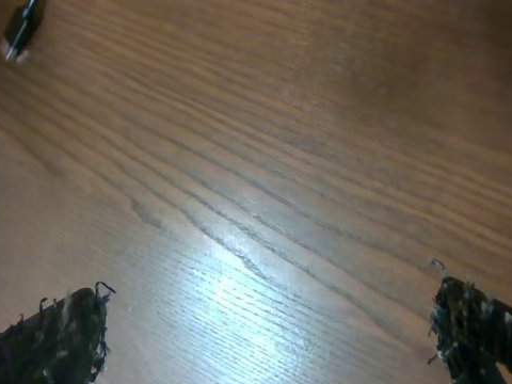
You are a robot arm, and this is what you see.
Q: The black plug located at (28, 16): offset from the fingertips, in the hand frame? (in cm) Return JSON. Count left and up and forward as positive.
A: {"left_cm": 16.4, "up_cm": 8.2, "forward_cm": 19.8}
